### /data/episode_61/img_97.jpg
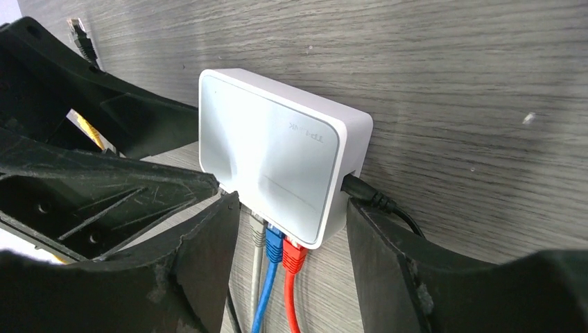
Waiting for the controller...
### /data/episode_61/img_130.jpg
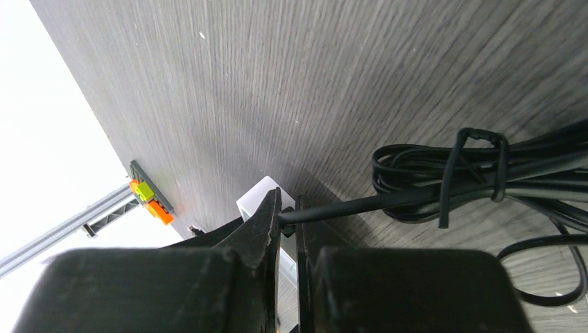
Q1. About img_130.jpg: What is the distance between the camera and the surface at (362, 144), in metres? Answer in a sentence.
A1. From the lens, the surface at (362, 144) is about 0.125 meters away.

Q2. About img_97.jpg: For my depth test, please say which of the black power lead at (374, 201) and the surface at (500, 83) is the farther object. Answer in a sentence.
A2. Ranking the black power lead at (374, 201) and the surface at (500, 83) by depth, the farther comes out as the black power lead at (374, 201).

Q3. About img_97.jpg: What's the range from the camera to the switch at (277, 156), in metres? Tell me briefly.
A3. The depth at the switch at (277, 156) is 0.143 meters.

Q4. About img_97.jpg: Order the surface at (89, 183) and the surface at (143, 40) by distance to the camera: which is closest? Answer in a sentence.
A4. In the comparison between the surface at (89, 183) and the surface at (143, 40), the closer to the camera is the surface at (89, 183).

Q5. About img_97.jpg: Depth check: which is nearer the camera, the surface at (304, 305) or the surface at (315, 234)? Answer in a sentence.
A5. Of the two, the surface at (304, 305) and the surface at (315, 234), the one nearest the camera is the surface at (315, 234).

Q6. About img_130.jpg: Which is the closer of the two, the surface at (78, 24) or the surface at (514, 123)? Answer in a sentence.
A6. For the surface at (78, 24) versus the surface at (514, 123), closer to the camera is the surface at (514, 123).

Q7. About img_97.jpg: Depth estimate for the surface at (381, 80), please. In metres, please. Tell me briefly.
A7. The surface at (381, 80) sits 0.125 meters from the camera.

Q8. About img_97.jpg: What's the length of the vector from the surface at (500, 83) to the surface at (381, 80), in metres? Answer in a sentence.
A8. The segment joining the surface at (500, 83) and the surface at (381, 80) has a length of 0.043 meters.

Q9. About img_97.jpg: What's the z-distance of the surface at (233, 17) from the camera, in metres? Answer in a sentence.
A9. The surface at (233, 17) appears at a camera distance of 0.173 meters.

